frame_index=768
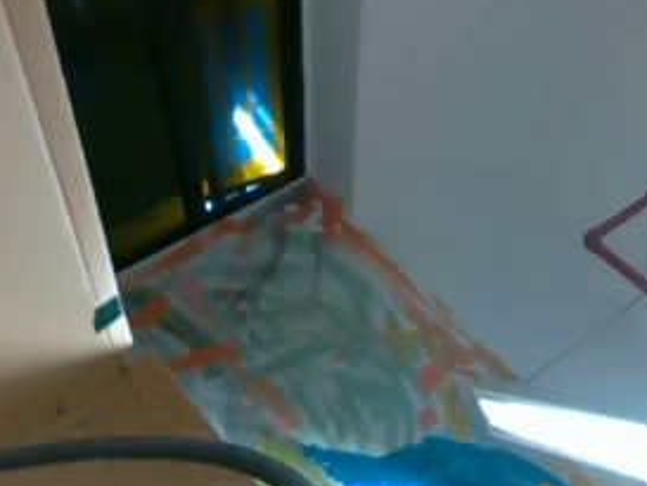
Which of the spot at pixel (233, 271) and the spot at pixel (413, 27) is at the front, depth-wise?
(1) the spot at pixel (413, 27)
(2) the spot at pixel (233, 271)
(1)
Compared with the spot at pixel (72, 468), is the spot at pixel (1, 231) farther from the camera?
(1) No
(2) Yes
(1)
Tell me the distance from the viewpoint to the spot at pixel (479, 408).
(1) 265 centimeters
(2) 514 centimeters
(1)
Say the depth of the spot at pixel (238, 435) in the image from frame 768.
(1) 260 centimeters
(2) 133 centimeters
(1)
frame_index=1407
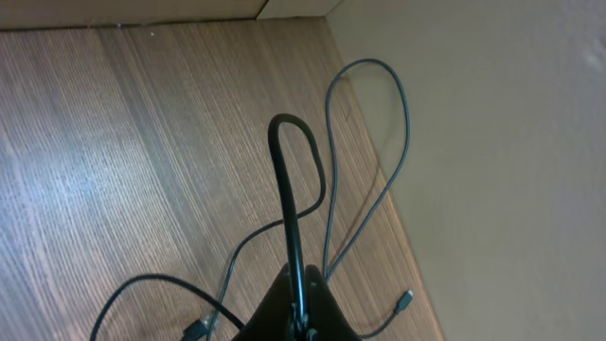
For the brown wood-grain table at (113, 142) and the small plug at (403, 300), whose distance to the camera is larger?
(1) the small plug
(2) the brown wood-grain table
(1)
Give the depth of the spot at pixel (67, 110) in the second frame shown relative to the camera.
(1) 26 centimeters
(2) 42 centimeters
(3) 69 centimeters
(1)
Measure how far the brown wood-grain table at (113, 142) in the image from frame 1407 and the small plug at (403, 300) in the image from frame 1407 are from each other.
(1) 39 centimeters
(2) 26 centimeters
(1)
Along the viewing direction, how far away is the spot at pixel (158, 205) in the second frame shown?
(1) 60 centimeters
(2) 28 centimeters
(2)
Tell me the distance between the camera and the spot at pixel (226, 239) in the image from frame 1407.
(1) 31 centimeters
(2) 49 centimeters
(1)
